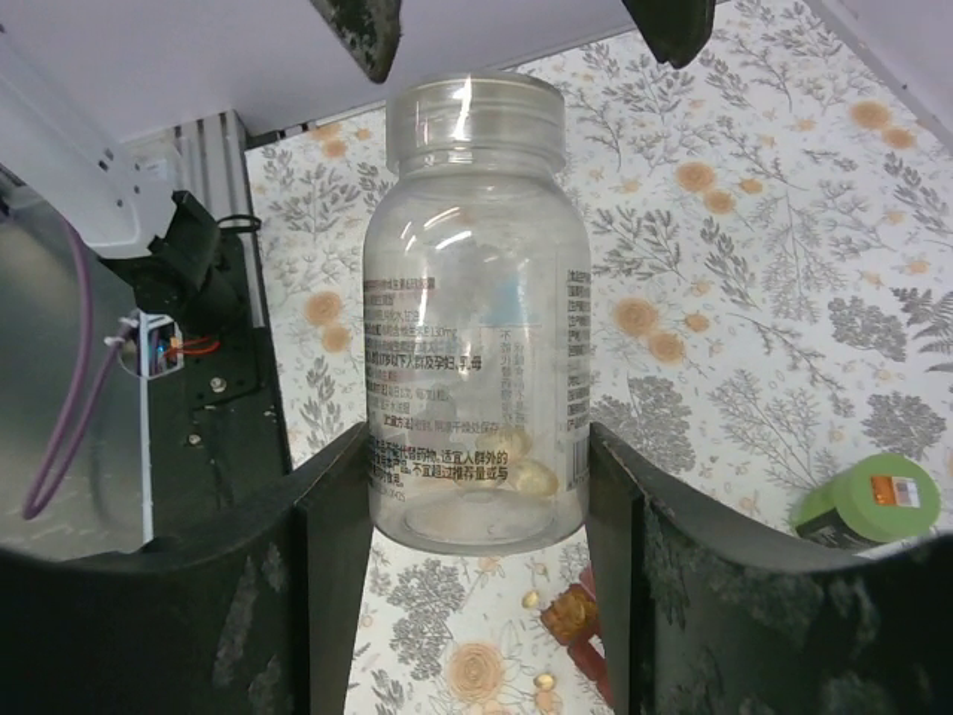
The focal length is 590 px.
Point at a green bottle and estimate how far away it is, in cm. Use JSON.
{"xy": [879, 502], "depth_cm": 34.5}
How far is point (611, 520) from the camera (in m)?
0.111
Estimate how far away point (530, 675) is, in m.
0.420
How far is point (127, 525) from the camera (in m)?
0.505
